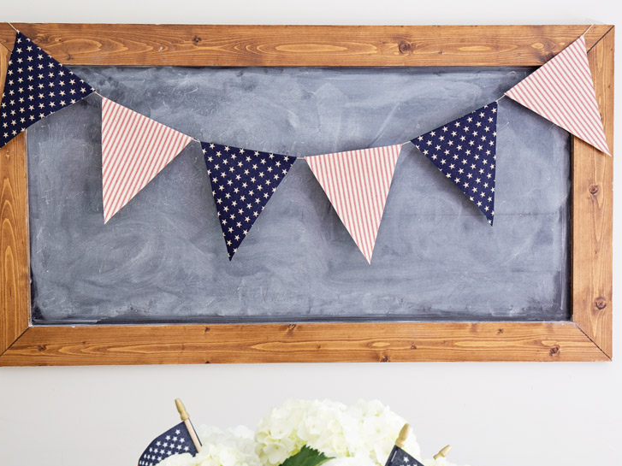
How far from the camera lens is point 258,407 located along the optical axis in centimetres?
137

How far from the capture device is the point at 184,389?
1.36 m

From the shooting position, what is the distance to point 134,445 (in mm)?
1362

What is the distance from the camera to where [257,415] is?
1374 mm

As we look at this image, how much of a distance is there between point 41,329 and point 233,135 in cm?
70

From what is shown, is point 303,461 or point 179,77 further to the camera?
point 179,77

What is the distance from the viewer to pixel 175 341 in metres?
1.34

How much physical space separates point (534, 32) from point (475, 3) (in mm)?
168

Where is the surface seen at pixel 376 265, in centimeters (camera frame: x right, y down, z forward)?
(17, 9, 138)

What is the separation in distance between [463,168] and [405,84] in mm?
267

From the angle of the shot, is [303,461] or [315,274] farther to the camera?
[315,274]

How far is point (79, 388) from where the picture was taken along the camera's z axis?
135 centimetres

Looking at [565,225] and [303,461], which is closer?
[303,461]

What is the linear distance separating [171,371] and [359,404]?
0.86 m

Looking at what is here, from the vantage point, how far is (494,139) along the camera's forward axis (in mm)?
1336

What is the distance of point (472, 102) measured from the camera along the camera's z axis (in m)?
1.39

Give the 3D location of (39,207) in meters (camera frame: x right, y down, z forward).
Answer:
(-0.70, -0.07, 1.32)

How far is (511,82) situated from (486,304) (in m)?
0.59

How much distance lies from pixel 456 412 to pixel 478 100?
83 cm

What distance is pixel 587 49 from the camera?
1380 millimetres

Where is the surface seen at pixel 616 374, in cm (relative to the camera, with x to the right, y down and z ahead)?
(82, 38, 142)
